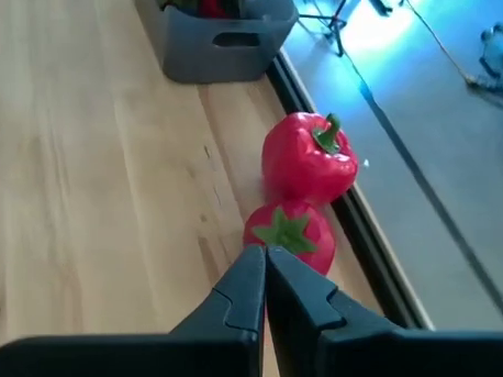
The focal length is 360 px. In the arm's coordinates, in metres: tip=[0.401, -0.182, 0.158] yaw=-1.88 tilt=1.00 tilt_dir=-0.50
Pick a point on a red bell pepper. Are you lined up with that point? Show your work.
Red bell pepper: pixel (309, 158)
Where the gripper would land if it went straight down: (183, 362)
Gap right in the picture ~ 0.071 m
Gap up in the picture ~ 0.133 m
Picture right, in the arm's axes = (cos(yaw), sin(yaw)) = (cos(-1.88), sin(-1.88)) = (-0.304, -0.953)
Picture up, in the arm's axes = (-sin(yaw), cos(yaw)) = (0.953, -0.304)
Move = gap right * picture right + gap up * picture up = 0.071 * (-0.304, -0.953) + 0.133 * (0.953, -0.304) = (0.105, -0.108) m
Target = tip + move = (0.401, -0.182) + (0.105, -0.108) = (0.506, -0.290) m
Length of the move = sqrt(0.105**2 + (-0.108)**2) = 0.151 m
Lined up (within 0.02 m)? 0.151 >= 0.02, so no
